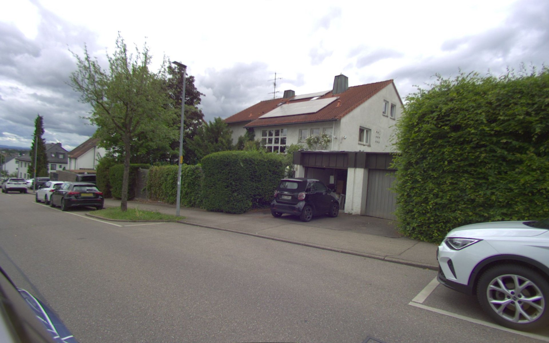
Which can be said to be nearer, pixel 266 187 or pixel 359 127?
pixel 266 187

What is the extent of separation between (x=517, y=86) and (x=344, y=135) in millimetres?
11590

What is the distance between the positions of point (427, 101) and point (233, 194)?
799 centimetres

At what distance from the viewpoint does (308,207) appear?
1026cm

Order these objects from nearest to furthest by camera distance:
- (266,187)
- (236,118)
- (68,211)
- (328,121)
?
(266,187)
(68,211)
(328,121)
(236,118)

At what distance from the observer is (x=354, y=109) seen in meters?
18.7

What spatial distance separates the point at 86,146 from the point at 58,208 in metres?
51.4

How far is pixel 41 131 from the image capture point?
53.3m

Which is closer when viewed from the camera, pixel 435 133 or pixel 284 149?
pixel 435 133

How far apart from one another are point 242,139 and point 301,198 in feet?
49.4

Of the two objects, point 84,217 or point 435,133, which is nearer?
point 435,133

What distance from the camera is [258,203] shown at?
13813mm

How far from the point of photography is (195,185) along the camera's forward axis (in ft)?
49.9

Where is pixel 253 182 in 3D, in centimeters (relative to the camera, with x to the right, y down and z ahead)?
(-74, 52, 1256)

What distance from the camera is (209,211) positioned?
13309 mm

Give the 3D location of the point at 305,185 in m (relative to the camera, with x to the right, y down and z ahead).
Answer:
(1.32, 0.52, 10.51)

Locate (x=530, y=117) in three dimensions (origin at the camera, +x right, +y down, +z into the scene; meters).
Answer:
(5.39, -1.06, 5.90)

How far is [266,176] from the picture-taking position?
13.0 m

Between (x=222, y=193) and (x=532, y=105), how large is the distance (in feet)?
33.8

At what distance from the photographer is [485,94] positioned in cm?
688

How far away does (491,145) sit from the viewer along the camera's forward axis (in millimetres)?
6454

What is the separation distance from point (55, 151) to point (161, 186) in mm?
74875

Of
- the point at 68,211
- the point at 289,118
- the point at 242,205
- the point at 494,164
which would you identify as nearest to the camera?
the point at 494,164
